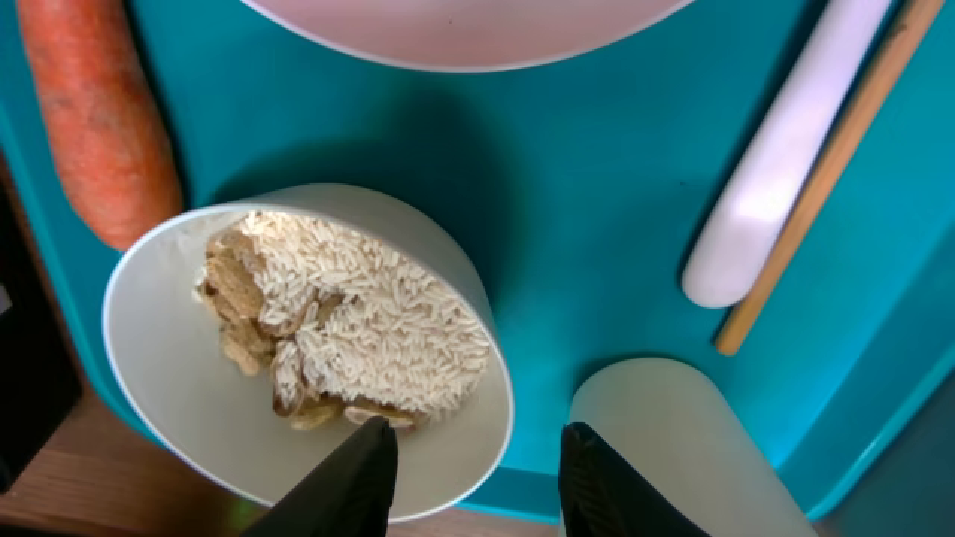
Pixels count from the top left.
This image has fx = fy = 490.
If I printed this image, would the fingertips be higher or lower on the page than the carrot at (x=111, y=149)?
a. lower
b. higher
a.
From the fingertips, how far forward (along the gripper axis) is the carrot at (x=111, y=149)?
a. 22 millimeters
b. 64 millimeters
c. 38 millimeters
b.
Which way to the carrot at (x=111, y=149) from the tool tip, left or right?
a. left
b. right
a.
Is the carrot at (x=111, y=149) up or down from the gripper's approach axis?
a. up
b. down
a.
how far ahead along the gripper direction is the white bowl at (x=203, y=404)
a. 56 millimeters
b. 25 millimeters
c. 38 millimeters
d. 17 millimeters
a.
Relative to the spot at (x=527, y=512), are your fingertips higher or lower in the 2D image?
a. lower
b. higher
b.
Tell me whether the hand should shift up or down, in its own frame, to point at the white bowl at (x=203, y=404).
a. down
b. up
a.
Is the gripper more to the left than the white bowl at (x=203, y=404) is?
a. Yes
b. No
b.
